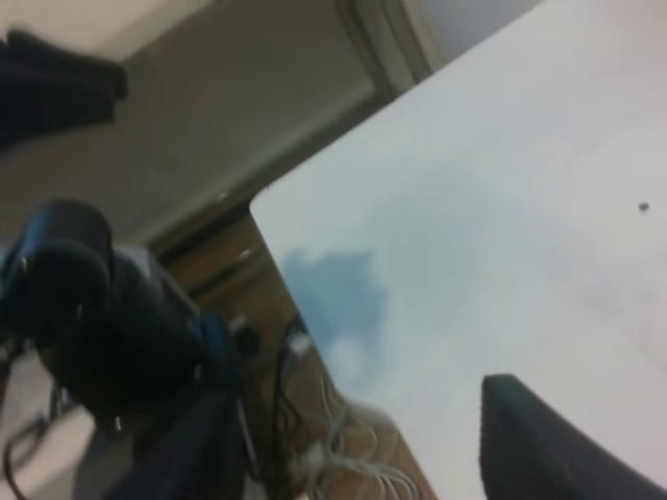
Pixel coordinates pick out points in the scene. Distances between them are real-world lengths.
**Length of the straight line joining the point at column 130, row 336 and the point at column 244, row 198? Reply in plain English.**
Just about 1.838 m.

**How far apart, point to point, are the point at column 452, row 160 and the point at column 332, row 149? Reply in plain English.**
Roughly 0.172 m in a straight line.

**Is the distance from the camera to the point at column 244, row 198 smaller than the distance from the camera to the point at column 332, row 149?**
nope

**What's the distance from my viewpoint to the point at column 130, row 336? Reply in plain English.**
That's 0.441 m.

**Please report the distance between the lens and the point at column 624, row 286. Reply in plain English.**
The depth is 0.390 m.

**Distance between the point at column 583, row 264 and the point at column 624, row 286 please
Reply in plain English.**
Just about 0.035 m.

